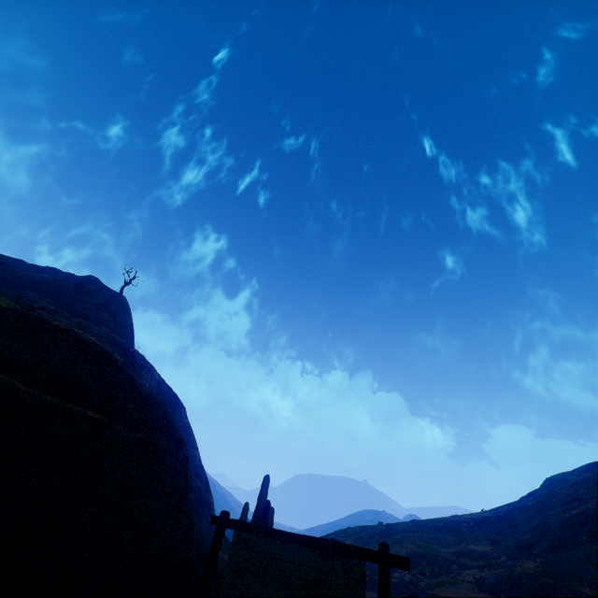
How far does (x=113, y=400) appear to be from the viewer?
36.2ft

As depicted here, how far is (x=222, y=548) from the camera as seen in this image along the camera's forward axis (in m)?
22.4

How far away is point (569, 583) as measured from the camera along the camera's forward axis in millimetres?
15625

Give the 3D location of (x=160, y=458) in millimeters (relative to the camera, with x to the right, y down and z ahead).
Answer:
(-4659, 5349, 10039)

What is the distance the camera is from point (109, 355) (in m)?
12.7

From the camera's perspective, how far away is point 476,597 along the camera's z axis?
16266 mm

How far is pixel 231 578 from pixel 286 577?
999 millimetres

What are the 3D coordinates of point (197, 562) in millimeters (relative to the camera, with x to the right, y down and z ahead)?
(-3391, 8797, 10000)

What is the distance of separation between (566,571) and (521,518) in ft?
54.3

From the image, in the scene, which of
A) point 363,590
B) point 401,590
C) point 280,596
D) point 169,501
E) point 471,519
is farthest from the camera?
point 471,519

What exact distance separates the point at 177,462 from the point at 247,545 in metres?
6.78

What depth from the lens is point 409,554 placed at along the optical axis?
83.1ft

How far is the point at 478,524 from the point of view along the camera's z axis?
33.1 metres

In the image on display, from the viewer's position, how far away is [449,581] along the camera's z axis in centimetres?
1916

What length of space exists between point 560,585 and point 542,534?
6968 mm

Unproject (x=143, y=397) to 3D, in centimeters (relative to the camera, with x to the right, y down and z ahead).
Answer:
(-638, 404, 1226)

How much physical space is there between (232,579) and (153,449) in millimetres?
6348

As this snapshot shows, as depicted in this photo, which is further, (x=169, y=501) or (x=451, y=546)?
(x=451, y=546)

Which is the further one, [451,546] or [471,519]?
[471,519]

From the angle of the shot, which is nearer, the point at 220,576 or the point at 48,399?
the point at 48,399

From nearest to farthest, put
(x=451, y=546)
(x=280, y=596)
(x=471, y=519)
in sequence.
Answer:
(x=280, y=596) < (x=451, y=546) < (x=471, y=519)

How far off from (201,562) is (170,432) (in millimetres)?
4595

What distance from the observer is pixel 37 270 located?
1268 inches
